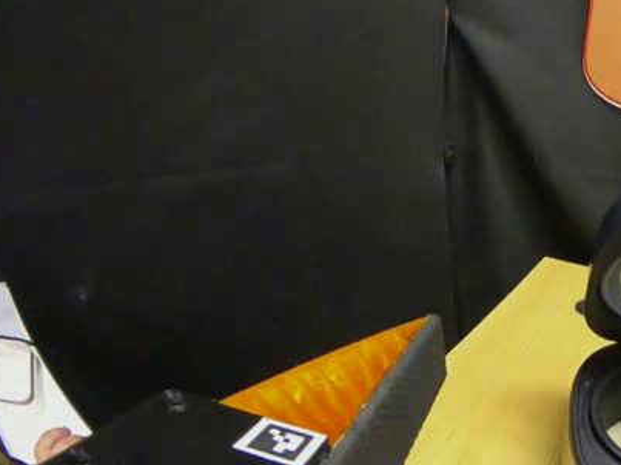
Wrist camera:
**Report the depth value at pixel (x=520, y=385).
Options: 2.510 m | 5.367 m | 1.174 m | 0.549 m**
0.549 m

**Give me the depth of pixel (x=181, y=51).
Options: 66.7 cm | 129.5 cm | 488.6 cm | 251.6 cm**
66.7 cm

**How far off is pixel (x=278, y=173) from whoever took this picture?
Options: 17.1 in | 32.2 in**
32.2 in

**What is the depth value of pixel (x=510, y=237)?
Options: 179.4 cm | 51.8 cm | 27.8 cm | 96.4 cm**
96.4 cm

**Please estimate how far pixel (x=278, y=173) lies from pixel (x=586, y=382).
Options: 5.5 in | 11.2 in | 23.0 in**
23.0 in

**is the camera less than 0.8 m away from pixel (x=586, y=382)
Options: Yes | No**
Yes

